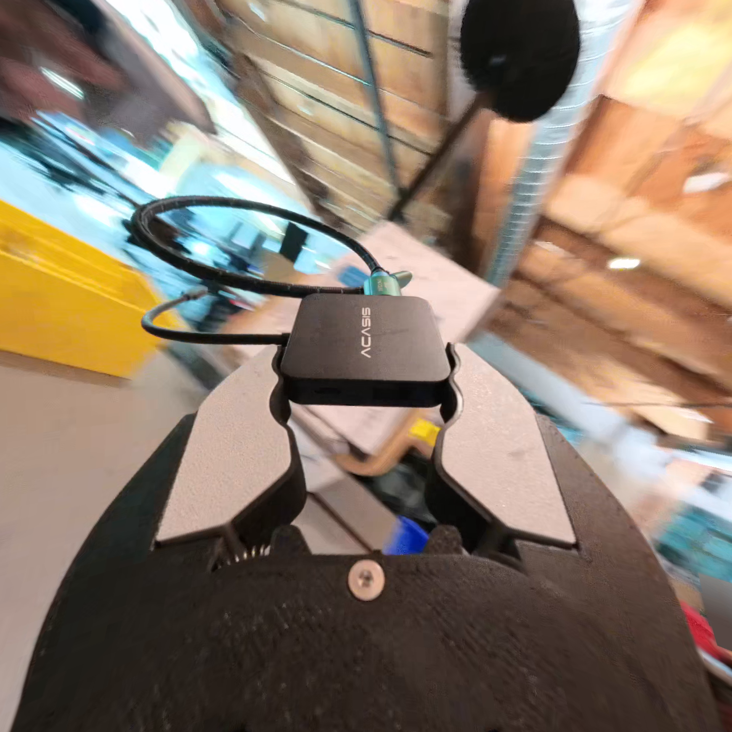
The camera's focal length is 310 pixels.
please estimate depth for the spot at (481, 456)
The spot at (481, 456) sits about 7.6 centimetres away.
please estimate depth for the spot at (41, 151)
The spot at (41, 151) sits about 289.5 centimetres away.
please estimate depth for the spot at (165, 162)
The spot at (165, 162) sits about 496.4 centimetres away.
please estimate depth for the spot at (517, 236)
The spot at (517, 236) sits about 302.4 centimetres away.
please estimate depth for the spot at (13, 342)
The spot at (13, 342) sits about 32.3 centimetres away.
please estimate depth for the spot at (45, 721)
The spot at (45, 721) sits about 4.0 centimetres away.
